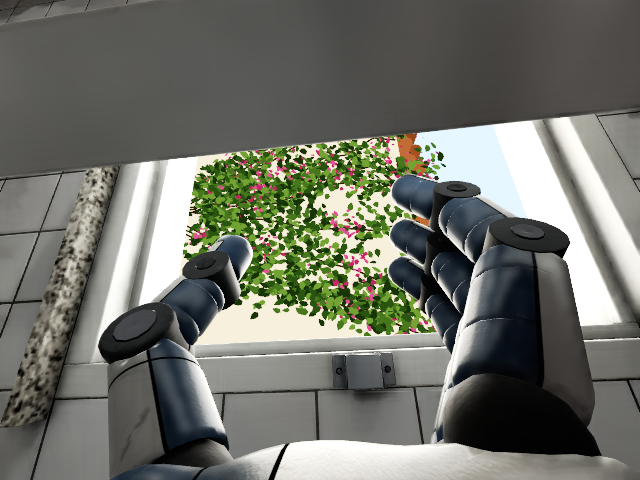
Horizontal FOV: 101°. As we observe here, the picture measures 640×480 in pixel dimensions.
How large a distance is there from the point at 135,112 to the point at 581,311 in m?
0.530

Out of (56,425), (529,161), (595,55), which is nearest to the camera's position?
(595,55)

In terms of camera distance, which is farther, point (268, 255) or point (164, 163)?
point (268, 255)

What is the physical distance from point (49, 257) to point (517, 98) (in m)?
0.526

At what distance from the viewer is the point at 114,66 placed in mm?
63

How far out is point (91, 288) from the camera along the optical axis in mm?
345

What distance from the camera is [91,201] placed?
36.5 centimetres

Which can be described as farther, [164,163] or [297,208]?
[297,208]

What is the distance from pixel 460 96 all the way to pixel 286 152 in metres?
1.635

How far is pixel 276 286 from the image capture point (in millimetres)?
1305

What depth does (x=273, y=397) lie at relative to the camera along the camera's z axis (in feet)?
0.912

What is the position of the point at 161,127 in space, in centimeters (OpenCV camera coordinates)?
(-4.3, -3.0, 7.1)

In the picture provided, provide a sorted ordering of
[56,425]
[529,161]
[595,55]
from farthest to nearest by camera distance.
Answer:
1. [529,161]
2. [56,425]
3. [595,55]

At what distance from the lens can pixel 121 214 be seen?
1.259ft

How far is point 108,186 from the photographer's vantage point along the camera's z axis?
39.4 centimetres

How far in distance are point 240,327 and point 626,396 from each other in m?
1.378

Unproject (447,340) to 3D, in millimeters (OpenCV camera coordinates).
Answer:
(50, 40, 105)

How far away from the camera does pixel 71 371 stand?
0.309 meters

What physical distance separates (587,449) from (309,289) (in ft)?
4.310

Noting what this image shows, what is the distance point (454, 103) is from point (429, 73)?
0.010 metres

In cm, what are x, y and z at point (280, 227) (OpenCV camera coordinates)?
(-22.5, -7.1, 150.6)

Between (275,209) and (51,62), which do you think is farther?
(275,209)

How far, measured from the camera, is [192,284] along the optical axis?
0.330ft
